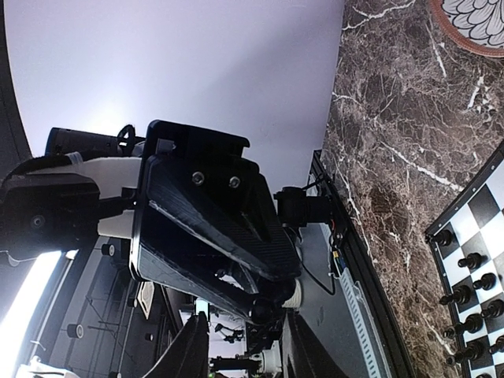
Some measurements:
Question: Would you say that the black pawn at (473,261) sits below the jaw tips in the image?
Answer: No.

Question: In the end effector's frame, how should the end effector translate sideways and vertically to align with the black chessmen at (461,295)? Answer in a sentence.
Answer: Move the gripper 0.209 metres to the right and 0.087 metres down.

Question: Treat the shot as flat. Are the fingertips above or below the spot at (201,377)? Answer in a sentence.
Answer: The fingertips appear above the spot at (201,377) in the shot.

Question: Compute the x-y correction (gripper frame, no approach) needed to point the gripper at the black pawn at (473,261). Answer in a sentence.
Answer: To line the gripper up with the black pawn at (473,261) in its own frame, it should move 0.213 metres to the right and 0.052 metres down.

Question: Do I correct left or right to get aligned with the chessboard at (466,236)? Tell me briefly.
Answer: Right for the chessboard.

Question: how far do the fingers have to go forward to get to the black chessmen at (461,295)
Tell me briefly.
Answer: Around 0.065 metres forward.

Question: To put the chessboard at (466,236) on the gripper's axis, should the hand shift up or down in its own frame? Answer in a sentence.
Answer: In the gripper's frame, the vertical direction toward the chessboard at (466,236) is down.

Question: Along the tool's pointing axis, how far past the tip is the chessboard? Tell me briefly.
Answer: Approximately 0.101 metres.

